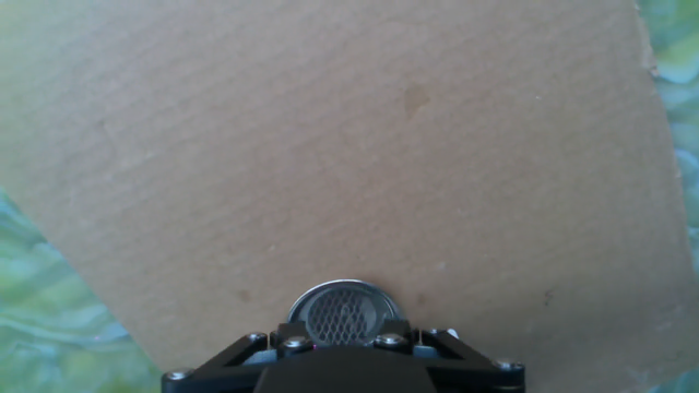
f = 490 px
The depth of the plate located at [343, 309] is 24.3 cm.
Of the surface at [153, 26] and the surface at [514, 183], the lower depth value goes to the surface at [153, 26].
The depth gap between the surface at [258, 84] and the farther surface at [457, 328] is 6.4 cm.
